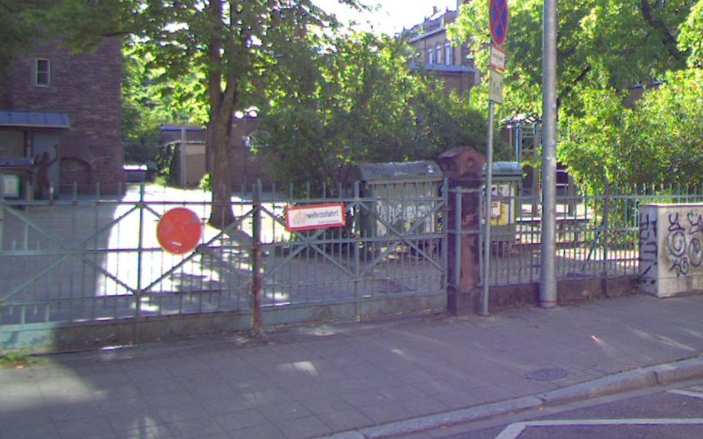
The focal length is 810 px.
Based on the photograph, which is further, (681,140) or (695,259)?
(681,140)

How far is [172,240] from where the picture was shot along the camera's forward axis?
23.1 ft

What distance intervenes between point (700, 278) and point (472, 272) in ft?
10.5

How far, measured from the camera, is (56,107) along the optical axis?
3450 centimetres

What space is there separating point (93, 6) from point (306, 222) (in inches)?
507

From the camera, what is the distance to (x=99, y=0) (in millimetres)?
17527

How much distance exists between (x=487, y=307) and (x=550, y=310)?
0.65 meters

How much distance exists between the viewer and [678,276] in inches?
369

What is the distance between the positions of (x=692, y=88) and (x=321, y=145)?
7.31 m

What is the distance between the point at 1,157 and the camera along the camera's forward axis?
24.1 metres

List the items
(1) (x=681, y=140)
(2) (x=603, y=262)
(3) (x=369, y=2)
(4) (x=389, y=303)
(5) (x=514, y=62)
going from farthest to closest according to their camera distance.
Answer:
(5) (x=514, y=62) > (3) (x=369, y=2) > (1) (x=681, y=140) > (2) (x=603, y=262) > (4) (x=389, y=303)

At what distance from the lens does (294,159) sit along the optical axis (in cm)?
1329

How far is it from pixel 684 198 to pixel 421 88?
5000mm

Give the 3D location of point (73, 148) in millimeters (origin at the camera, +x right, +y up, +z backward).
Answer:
(-11206, 2868, -34810)

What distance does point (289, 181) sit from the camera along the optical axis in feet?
46.5

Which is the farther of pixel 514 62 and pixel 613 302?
pixel 514 62

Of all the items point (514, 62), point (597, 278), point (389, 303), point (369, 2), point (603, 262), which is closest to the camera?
point (389, 303)

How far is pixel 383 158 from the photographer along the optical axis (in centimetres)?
1243

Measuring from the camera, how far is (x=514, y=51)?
3618cm

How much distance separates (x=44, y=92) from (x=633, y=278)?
30.1m

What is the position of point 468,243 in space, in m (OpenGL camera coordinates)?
(1.22, -0.23, -8.33)

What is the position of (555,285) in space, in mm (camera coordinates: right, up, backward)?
(2304, -723, -9037)
